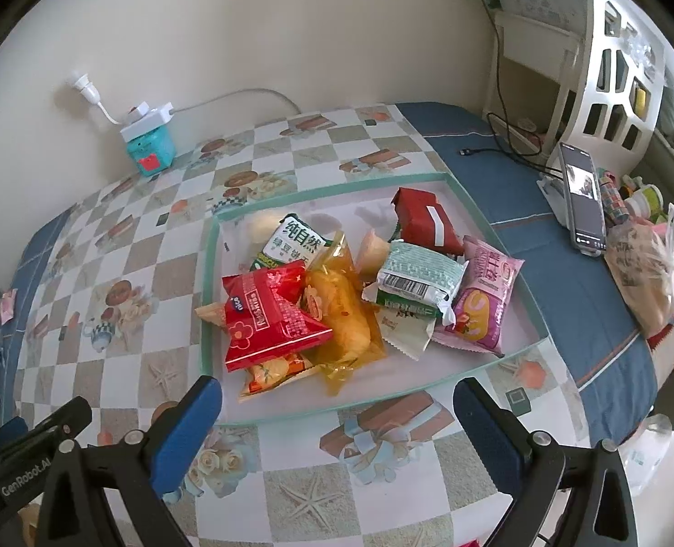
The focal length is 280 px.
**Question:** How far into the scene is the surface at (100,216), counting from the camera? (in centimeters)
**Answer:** 41.0

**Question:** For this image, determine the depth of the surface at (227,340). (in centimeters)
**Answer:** 24.1

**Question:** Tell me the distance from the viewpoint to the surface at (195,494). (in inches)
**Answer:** 6.1

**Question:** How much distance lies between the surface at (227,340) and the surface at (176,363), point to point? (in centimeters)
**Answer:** 6.1

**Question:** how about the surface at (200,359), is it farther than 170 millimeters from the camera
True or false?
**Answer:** True.

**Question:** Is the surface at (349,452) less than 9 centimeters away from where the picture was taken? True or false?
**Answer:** False.

